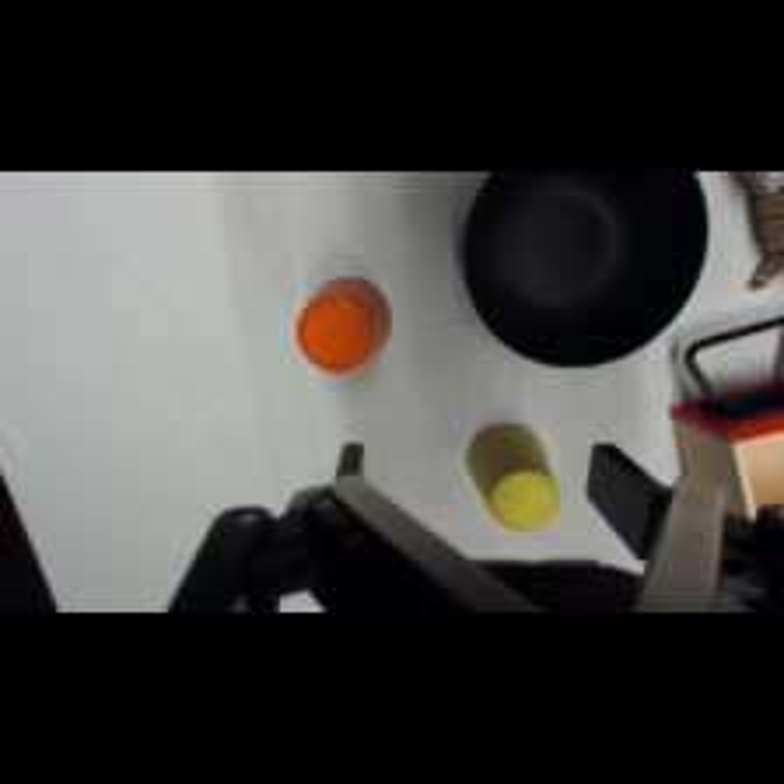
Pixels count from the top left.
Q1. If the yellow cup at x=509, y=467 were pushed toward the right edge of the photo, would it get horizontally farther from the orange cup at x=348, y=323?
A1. yes

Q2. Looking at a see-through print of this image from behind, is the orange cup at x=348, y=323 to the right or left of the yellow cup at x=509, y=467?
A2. right

